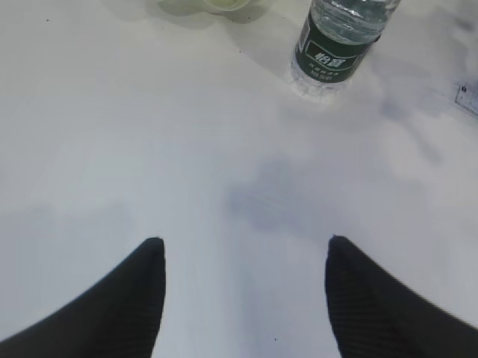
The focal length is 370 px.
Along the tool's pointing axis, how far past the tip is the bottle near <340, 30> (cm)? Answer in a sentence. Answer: Measured along the approach axis, the fingertips are short of the bottle near <340, 30> by 18.7 cm.
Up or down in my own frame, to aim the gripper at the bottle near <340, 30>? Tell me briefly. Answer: You'd move up.
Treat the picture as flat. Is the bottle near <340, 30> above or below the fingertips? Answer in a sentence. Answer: In the picture, the bottle near <340, 30> is above the fingertips.
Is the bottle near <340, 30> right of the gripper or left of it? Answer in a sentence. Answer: Aligning the TCP with the bottle near <340, 30> requires a shift to the right.
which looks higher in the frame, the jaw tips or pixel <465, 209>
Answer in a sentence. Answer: In the frame, pixel <465, 209> appears higher than the jaw tips.
